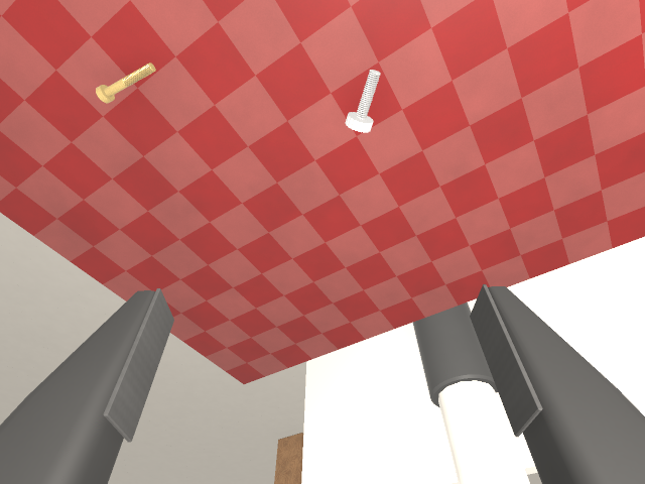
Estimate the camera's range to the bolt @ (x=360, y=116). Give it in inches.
10.2 inches
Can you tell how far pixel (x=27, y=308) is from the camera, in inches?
70.4 inches
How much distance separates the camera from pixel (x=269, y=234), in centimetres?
34.2 centimetres
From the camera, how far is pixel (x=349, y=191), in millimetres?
313 millimetres
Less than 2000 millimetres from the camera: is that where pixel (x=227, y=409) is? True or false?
False
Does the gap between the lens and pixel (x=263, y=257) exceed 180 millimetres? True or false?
True
